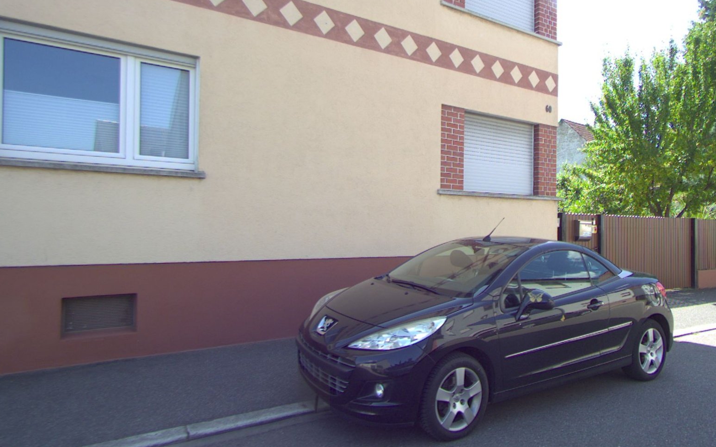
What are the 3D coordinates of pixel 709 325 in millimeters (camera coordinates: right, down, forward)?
(5490, 1532, 6772)

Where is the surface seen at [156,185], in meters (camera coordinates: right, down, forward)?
(-2.16, -0.39, 5.06)

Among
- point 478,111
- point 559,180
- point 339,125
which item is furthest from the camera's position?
point 559,180

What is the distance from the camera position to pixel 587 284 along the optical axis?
4050mm

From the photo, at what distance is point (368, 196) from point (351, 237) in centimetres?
60

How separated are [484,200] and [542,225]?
152 cm

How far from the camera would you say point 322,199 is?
6025 mm

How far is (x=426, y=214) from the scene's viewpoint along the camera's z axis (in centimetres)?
687

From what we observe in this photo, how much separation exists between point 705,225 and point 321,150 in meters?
10.6

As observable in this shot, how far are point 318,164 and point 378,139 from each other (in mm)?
1015

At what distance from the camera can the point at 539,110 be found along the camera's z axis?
810 cm

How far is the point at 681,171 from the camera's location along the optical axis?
11978mm

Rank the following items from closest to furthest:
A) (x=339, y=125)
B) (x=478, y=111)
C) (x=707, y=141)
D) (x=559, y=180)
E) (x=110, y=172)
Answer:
(x=110, y=172) < (x=339, y=125) < (x=478, y=111) < (x=707, y=141) < (x=559, y=180)

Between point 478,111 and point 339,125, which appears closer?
point 339,125

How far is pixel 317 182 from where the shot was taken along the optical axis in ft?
19.6

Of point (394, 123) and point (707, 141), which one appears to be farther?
point (707, 141)

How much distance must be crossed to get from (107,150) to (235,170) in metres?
1.29

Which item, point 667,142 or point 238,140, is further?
point 667,142

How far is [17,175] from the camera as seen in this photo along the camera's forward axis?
14.8 feet

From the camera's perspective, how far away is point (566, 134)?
34.3m

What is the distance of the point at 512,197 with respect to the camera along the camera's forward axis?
7.74m

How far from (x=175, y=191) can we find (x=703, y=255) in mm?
12266

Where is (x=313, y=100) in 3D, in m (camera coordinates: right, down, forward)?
(-0.57, -1.54, 5.92)
